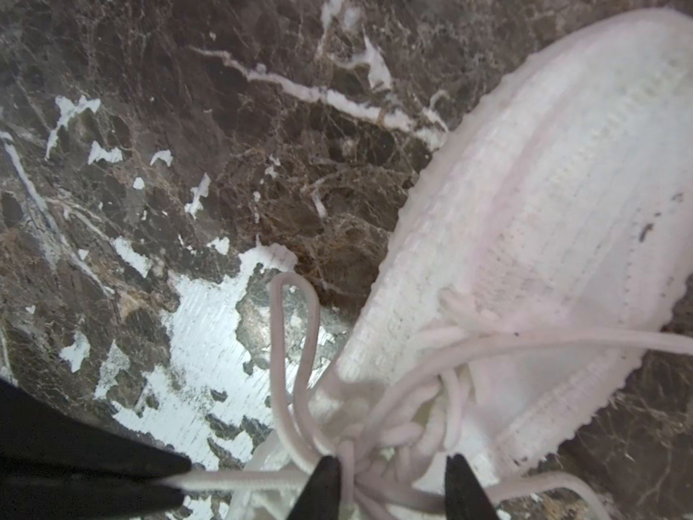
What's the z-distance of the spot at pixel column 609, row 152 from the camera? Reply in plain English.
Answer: The spot at pixel column 609, row 152 has a depth from the camera of 9.1 cm.
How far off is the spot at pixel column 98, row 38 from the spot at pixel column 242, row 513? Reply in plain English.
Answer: Going straight from the spot at pixel column 242, row 513 to the spot at pixel column 98, row 38 covers 20.4 cm.
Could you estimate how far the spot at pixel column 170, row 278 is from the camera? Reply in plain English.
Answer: The spot at pixel column 170, row 278 lies at roughly 18.7 cm from the camera.
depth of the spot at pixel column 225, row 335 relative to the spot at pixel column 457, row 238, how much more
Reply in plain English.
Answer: Relative to the spot at pixel column 457, row 238, the spot at pixel column 225, row 335 is further back by 8.2 cm.
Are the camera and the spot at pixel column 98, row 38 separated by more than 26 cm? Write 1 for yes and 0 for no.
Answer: 0
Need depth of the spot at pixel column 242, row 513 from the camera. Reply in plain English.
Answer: The depth of the spot at pixel column 242, row 513 is 11.0 cm.
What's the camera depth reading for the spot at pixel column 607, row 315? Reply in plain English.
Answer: From the look of it, the spot at pixel column 607, row 315 is 9.3 cm from the camera.
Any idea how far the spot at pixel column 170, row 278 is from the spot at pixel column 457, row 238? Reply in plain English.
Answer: distance from the spot at pixel column 170, row 278 to the spot at pixel column 457, row 238 is roughly 14.9 cm
